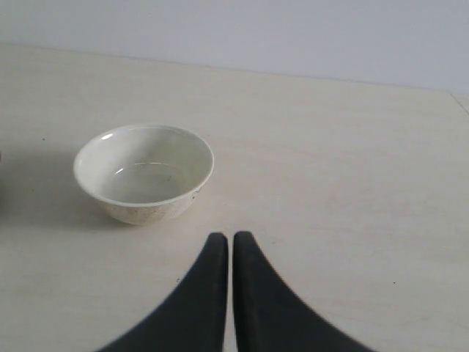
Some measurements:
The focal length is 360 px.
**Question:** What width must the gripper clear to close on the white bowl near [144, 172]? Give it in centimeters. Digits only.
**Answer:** 11.8

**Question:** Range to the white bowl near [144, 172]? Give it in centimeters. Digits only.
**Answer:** 39.9

